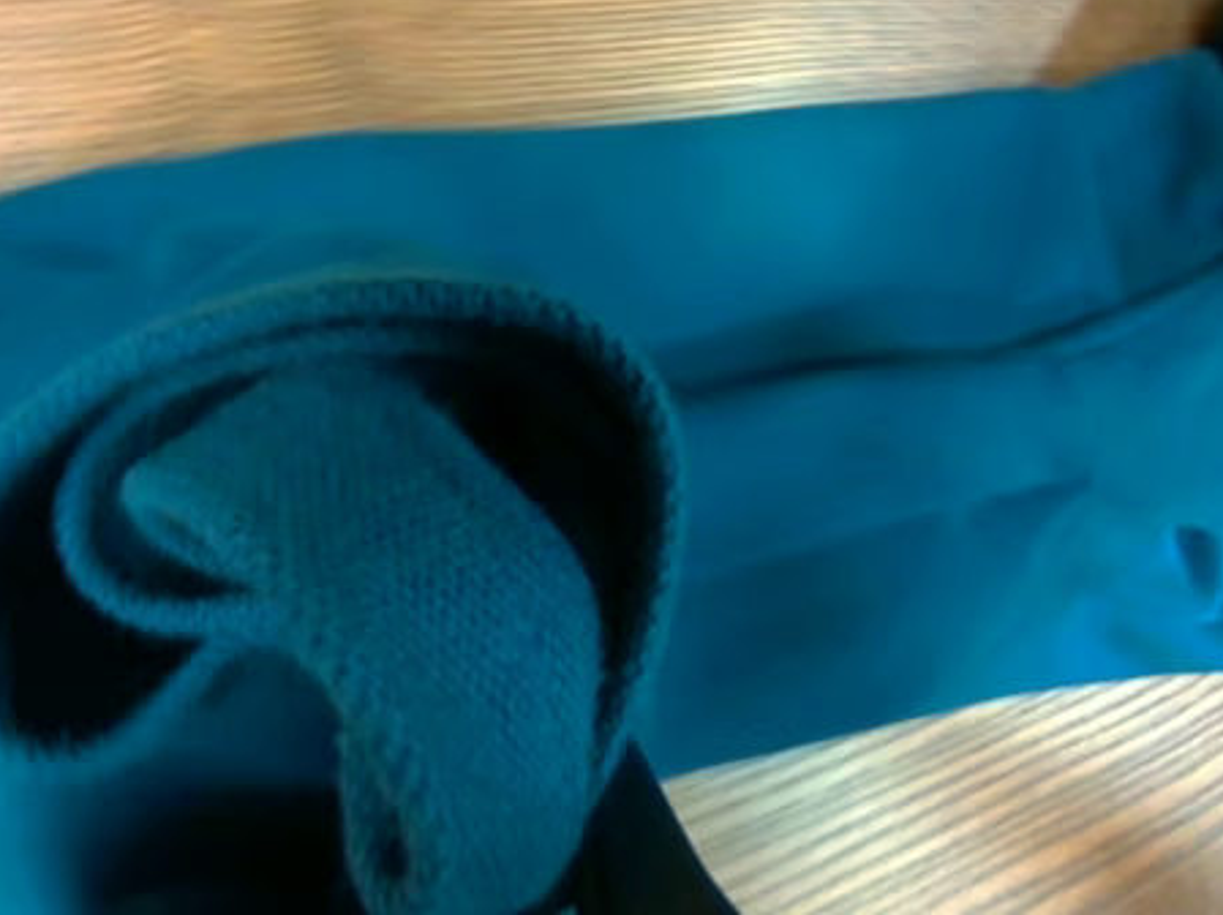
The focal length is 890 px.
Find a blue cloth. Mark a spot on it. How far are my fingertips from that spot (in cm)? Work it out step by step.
Where the fingertips would meet: pixel (531, 739), depth ≈ 9.5 cm
Blue cloth: pixel (1063, 246), depth ≈ 26.8 cm
Forward = object depth − fingertip depth = 26.8 − 9.5 = 17.3 cm
Right of the fingertips ≈ 16.1 cm
Down from the fingertips ≈ -8.9 cm
Straight-line distance = √(forward² + right² + down²) = √(17.3² + 16.1² + (-8.9)²) = 25.3 cm
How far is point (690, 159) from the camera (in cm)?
22.6
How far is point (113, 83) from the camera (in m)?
0.175
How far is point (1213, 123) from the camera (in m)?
0.277
